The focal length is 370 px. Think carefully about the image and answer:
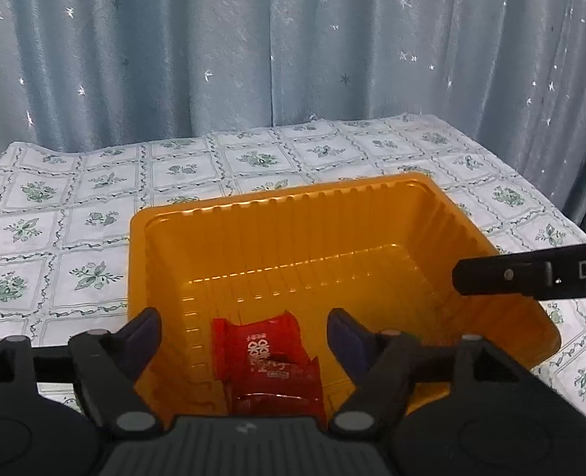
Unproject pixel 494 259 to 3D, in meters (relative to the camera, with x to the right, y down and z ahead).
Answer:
(0.103, 0.012, 0.170)

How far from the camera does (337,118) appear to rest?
2.203 feet

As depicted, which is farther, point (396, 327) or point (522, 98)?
point (522, 98)

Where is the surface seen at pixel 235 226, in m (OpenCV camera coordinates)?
(-0.047, -0.009, 0.304)

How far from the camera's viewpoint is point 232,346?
24.3 cm

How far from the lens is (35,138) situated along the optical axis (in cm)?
46.8

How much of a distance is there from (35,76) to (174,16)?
0.773 ft

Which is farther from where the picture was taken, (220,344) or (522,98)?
(522,98)

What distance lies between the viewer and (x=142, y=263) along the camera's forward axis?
0.786ft

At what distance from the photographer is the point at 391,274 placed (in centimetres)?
33.6

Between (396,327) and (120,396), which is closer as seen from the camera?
(120,396)

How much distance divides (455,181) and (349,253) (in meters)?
0.227

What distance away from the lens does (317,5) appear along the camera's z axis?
0.536 metres

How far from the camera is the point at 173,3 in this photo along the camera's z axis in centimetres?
46.0

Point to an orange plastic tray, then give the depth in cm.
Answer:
[305,208], 31.7 cm

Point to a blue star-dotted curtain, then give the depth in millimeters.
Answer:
[255, 33], 492 millimeters

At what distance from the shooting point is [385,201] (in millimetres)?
339

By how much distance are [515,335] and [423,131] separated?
0.444 metres

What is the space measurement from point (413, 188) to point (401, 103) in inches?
15.42
